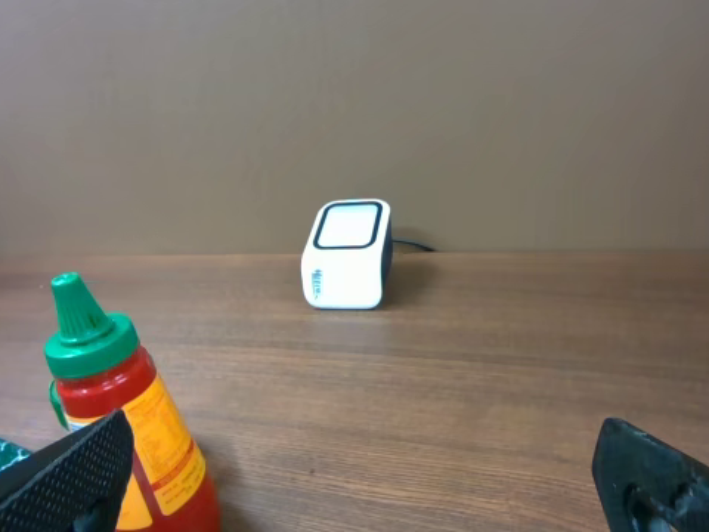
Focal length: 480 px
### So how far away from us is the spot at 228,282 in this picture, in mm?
about 634 mm

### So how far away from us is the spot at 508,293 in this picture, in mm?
about 511 mm

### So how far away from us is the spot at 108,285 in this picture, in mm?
about 679 mm

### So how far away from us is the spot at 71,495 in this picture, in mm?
about 77 mm

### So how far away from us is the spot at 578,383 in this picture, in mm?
about 371 mm

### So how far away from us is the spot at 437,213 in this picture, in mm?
about 617 mm

